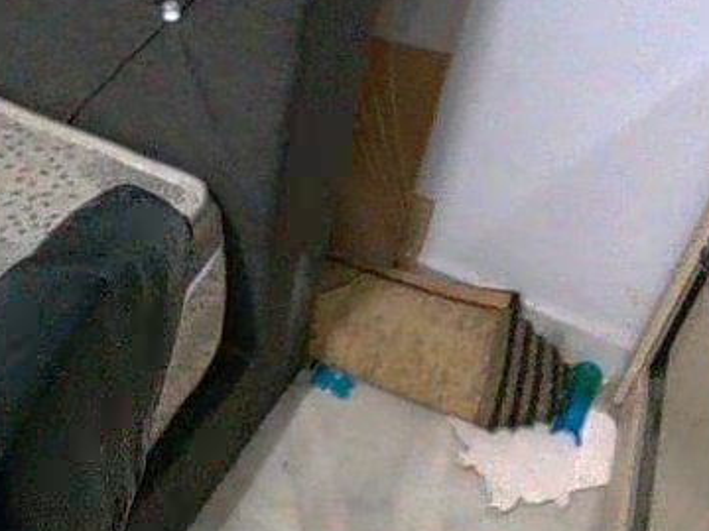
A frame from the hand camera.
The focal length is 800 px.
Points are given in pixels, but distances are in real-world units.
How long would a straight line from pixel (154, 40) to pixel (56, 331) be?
Best guess: 29.9 inches.

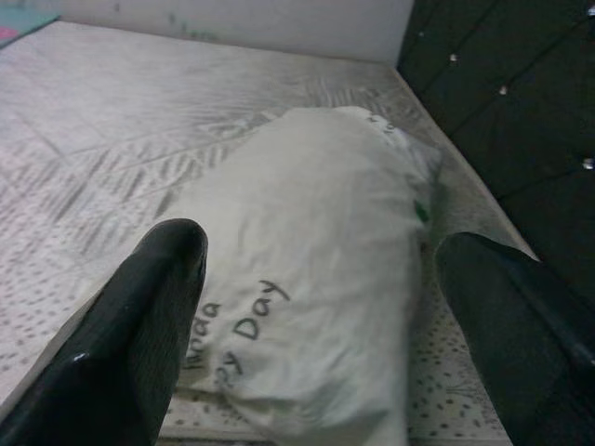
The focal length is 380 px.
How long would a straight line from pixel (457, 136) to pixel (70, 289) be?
Best guess: 36.3 inches.

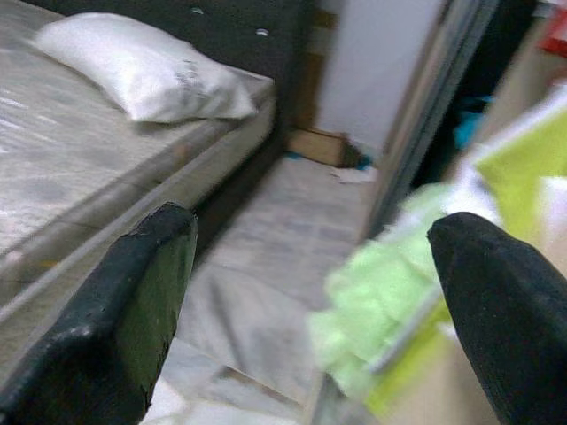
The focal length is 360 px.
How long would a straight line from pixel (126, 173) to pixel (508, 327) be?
Best guess: 31.1 inches.

